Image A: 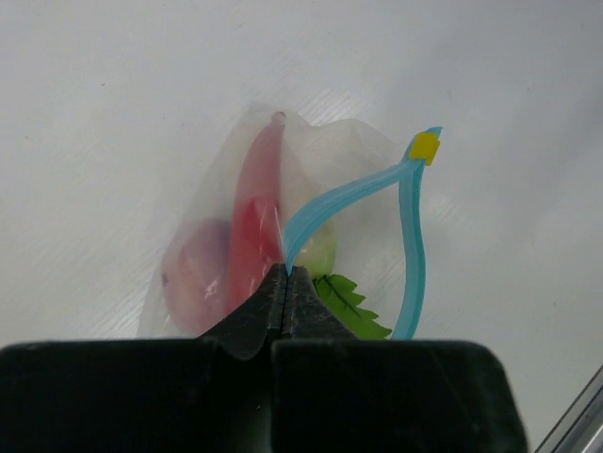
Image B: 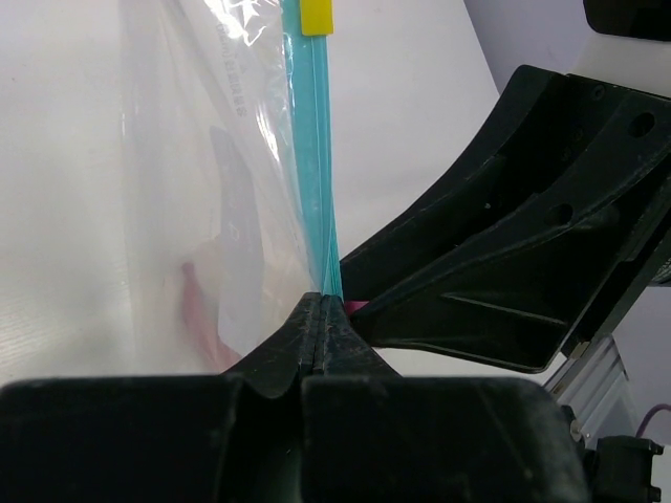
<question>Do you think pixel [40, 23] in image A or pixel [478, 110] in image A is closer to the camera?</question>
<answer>Pixel [40, 23] in image A.</answer>
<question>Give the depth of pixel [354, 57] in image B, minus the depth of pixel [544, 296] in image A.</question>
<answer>15.3 cm.</answer>
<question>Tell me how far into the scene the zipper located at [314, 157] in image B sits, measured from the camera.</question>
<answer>Approximately 13.5 cm.</answer>
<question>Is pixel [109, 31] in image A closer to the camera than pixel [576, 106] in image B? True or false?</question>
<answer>False.</answer>
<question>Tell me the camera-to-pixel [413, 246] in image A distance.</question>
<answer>Approximately 31.4 cm.</answer>
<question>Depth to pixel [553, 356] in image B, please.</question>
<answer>Approximately 15.3 cm.</answer>
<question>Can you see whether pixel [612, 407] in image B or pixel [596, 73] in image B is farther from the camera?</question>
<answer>Pixel [612, 407] in image B.</answer>
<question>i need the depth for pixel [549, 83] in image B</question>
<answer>Approximately 14.8 cm.</answer>
